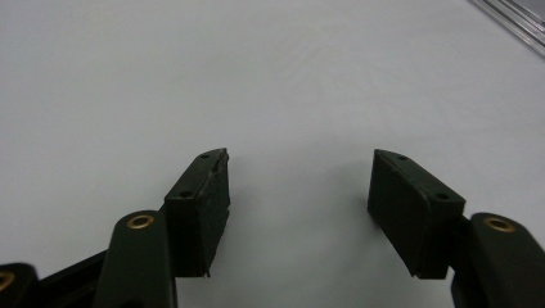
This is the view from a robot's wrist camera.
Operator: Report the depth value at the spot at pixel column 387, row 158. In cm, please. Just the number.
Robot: 9
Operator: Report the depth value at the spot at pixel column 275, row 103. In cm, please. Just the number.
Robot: 14
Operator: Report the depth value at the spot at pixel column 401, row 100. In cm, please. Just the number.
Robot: 14
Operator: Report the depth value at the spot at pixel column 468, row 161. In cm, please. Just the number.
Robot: 12
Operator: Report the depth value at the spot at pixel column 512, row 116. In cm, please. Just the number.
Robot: 13
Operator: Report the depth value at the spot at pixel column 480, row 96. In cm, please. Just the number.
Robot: 14
